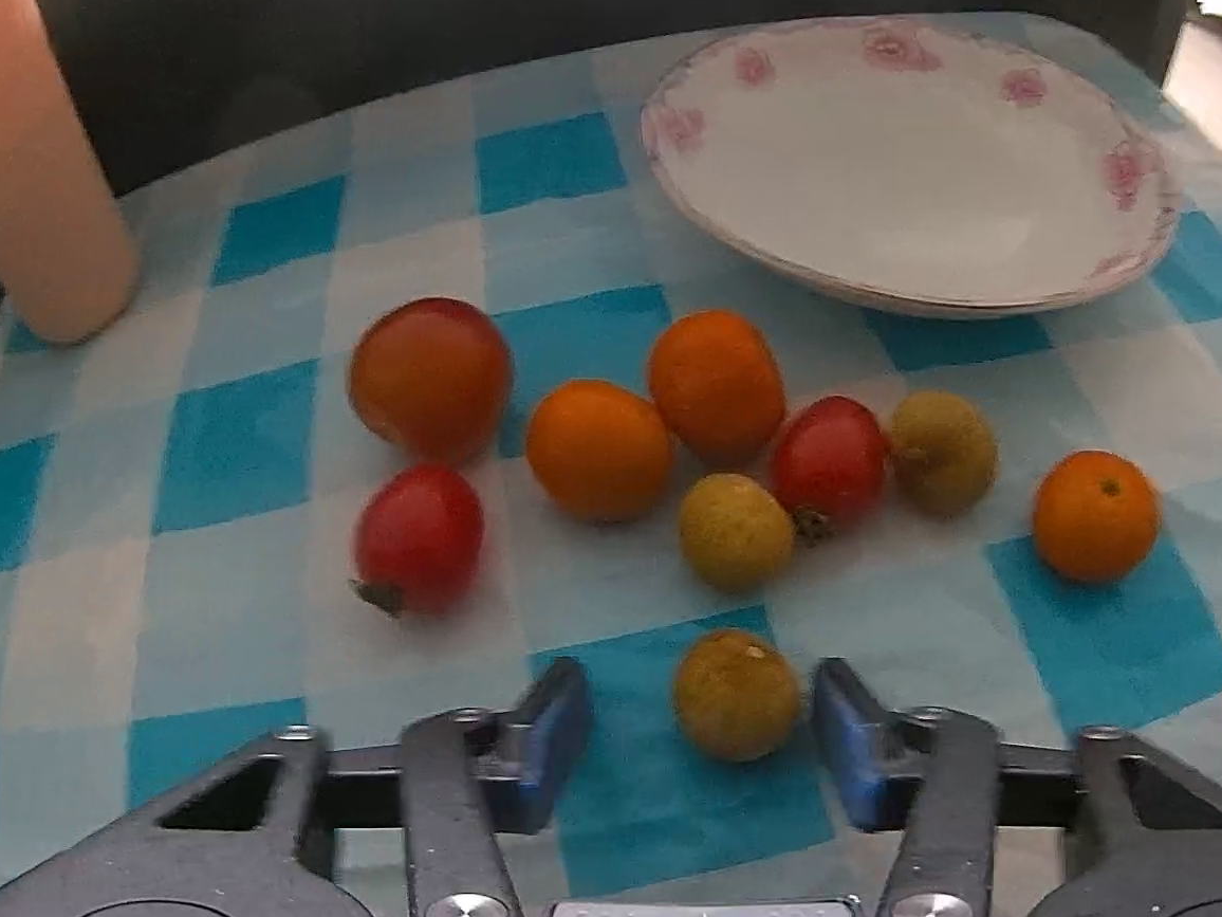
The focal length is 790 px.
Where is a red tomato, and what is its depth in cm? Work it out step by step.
Location: (421, 526)
Endpoints: (418, 466), (418, 610)
Apparent span = 610 - 466 = 144 px
Actual span ~ 3.3 cm
Distance = focal length * actual span / apparent span = 790 * 3.3 / 144 = 18.1 cm
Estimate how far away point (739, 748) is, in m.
0.152
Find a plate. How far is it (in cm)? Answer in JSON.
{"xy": [891, 163], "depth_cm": 26.8}
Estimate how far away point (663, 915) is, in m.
0.063
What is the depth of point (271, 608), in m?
0.182
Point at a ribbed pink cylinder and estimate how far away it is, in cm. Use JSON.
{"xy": [62, 273], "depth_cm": 21.8}
